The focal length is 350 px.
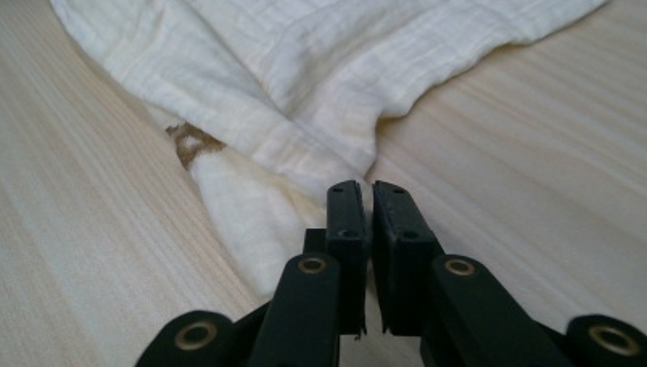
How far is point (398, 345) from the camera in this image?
0.339 ft

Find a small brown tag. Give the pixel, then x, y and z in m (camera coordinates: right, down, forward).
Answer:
(190,140), at (-0.045, -0.014, 0.119)

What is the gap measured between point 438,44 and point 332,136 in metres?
0.072

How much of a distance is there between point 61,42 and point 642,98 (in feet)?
0.869

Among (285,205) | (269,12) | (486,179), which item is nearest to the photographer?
(285,205)

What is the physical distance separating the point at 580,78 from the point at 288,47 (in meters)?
0.122

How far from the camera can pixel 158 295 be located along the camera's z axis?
11.8cm

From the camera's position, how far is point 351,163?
11.3 centimetres

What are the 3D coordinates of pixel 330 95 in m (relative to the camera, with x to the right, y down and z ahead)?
(0.003, -0.037, 0.147)

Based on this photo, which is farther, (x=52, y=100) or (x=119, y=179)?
(x=52, y=100)

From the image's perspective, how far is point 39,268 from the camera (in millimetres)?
127

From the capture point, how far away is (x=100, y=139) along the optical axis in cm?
15.0

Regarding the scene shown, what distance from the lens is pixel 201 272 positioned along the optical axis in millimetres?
120

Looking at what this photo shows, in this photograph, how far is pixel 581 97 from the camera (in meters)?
0.136

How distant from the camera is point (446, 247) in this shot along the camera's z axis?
0.379ft

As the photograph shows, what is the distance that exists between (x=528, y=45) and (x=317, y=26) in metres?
0.094

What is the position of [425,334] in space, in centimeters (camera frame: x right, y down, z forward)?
(2.1, 3.1, 7.2)

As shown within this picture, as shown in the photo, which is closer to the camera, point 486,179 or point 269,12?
point 486,179
